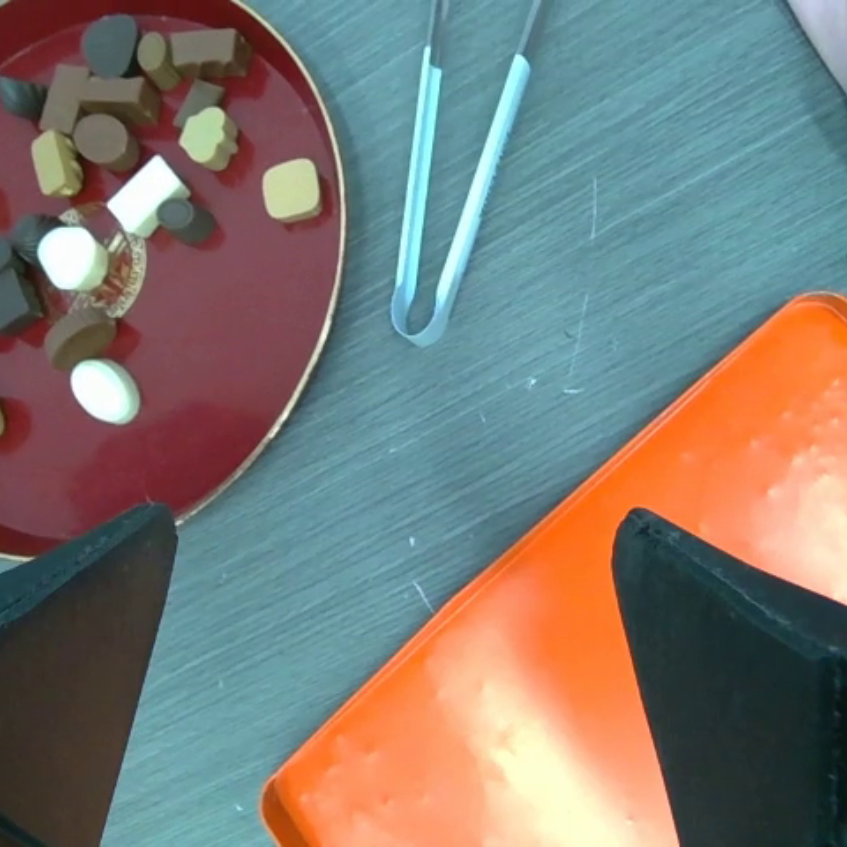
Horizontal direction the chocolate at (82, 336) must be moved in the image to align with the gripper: right.
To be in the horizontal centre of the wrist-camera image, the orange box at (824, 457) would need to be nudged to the left.
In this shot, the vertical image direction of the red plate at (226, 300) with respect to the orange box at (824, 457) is up.
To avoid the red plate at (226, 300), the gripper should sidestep right.
